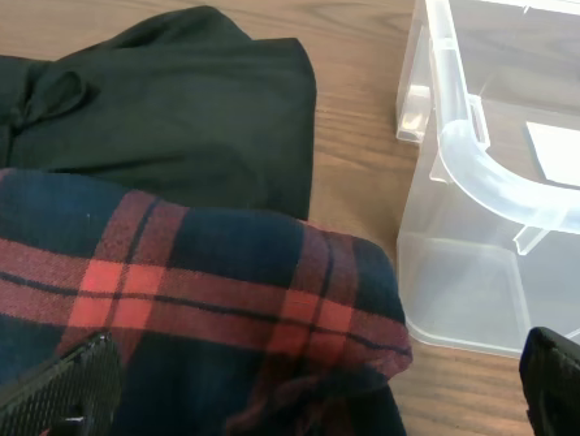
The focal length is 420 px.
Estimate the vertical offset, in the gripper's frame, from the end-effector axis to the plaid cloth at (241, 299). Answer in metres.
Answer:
0.04 m down
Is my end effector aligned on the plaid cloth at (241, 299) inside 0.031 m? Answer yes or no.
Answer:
No
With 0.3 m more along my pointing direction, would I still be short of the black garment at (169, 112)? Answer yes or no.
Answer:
No
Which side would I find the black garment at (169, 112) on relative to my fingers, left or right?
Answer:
Left
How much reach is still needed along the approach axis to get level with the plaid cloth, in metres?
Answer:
About 0.07 m
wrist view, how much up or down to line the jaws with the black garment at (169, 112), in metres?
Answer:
0.01 m up
